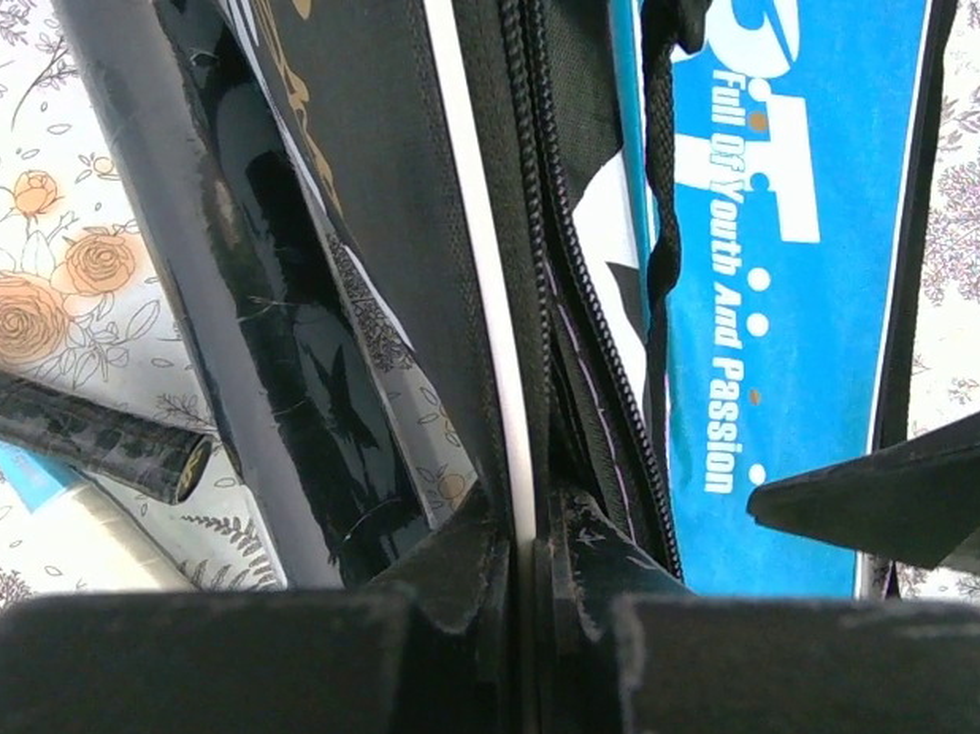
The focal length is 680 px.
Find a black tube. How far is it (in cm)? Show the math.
Pixel: (153, 455)
Endpoints: (21, 445), (41, 385)
Apparent span = sqrt((41 - 21)^2 + (445 - 385)^2) = 63 px
True span: about 2.3 cm
Distance from the camera = focal length * true span / apparent span = 680 * 2.3 / 63 = 24.8 cm
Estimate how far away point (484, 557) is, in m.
0.089
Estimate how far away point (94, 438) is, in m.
0.256
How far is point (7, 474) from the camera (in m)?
0.266
